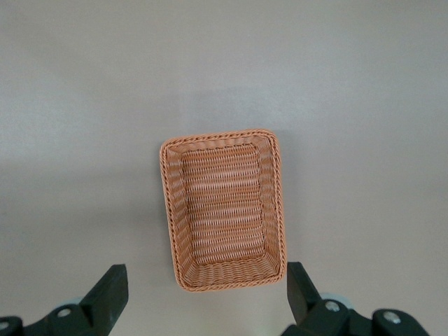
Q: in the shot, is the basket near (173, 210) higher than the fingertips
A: Yes.
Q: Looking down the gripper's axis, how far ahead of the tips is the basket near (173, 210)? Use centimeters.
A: 41.4 cm.
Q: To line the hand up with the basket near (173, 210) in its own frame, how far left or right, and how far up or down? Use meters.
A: 0.096 m left / 0.077 m down.
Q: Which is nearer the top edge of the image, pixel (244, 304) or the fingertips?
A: The fingertips.
